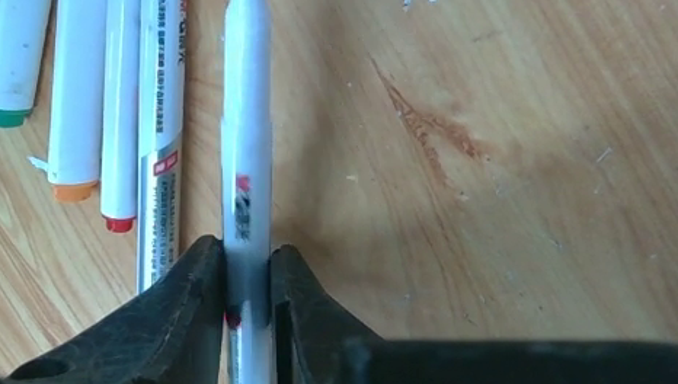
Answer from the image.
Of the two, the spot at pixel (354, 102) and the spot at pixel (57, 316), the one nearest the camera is the spot at pixel (354, 102).
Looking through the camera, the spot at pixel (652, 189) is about 12.0 cm away.
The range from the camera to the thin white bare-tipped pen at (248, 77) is 11.9 cm.
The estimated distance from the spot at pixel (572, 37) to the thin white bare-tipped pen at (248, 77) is 5.9 cm.
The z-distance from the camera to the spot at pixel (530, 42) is 11.8 cm.
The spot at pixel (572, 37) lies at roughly 11.6 cm from the camera.
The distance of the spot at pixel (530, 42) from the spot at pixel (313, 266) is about 6.9 cm.
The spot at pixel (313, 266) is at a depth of 15.1 cm.
